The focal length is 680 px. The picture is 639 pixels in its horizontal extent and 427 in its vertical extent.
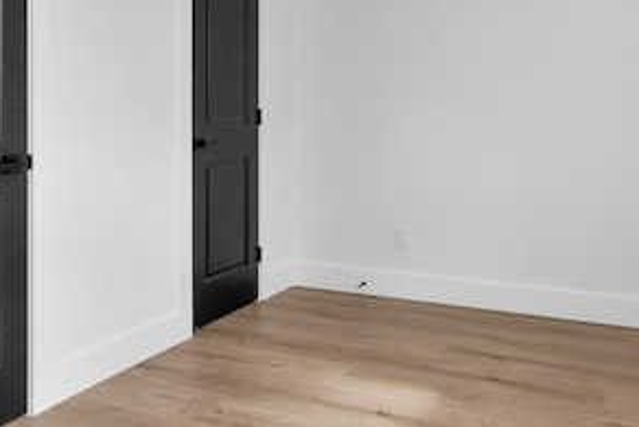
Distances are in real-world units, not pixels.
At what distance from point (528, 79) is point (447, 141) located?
0.62 meters

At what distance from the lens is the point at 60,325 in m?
3.02

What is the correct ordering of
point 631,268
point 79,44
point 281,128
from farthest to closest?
point 281,128
point 631,268
point 79,44

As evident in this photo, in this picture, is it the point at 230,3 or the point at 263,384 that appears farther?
the point at 230,3

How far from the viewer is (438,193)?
13.7 feet

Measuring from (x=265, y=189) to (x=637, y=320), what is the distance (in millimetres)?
2310

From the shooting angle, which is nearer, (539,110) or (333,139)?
(539,110)

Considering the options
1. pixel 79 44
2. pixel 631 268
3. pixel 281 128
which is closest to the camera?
pixel 79 44

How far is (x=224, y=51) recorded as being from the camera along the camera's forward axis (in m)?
3.87

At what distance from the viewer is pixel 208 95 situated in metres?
3.79

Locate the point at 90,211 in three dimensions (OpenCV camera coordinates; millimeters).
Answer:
(-992, -24, 3093)

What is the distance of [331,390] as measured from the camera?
3030mm

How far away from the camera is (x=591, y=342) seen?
349cm

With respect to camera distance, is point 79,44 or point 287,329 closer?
point 79,44

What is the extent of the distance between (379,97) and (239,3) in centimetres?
106

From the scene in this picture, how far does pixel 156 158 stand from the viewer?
342 cm

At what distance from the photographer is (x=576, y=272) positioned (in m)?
3.82

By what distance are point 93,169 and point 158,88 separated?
1.82 ft

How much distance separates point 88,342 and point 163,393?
1.35 ft

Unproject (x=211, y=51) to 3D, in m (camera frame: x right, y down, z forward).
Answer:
(-0.60, -0.91, 3.77)

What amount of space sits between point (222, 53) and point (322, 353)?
174 cm

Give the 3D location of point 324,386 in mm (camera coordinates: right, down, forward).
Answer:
(35, 736, 3076)

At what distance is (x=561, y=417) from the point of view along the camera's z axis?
2.70m
